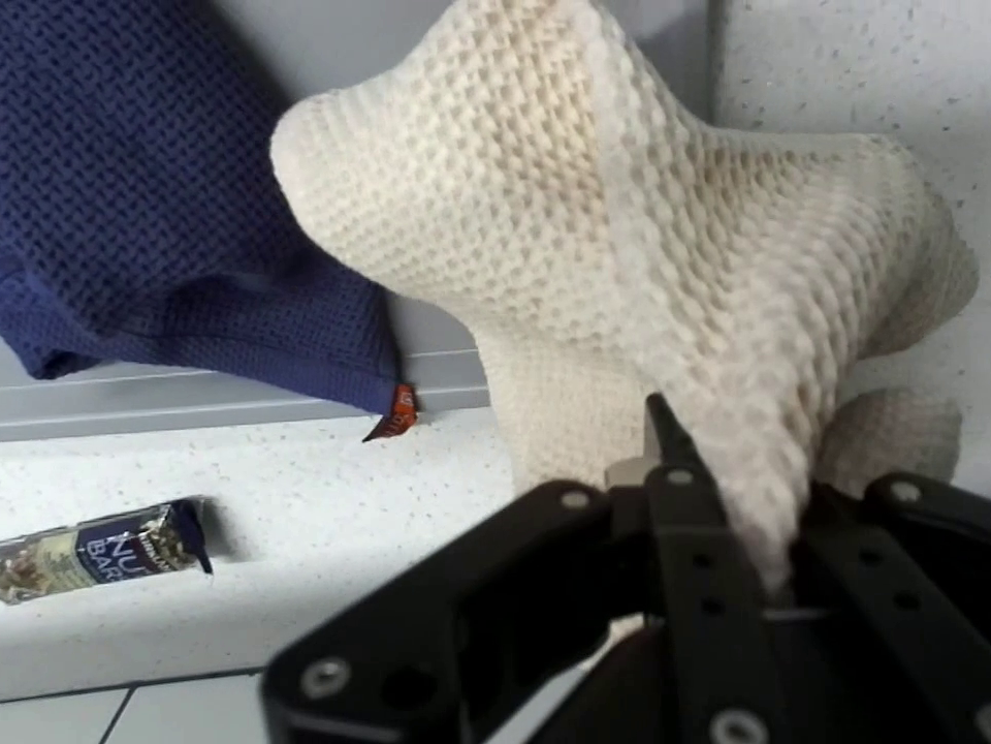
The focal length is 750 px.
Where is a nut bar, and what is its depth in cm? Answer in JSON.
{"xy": [84, 550], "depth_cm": 38.9}
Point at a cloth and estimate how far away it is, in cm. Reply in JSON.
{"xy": [597, 227], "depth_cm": 15.0}
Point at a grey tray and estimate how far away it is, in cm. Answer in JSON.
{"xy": [183, 408], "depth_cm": 33.8}
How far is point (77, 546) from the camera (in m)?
0.390
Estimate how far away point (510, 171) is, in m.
0.147
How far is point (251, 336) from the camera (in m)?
0.325
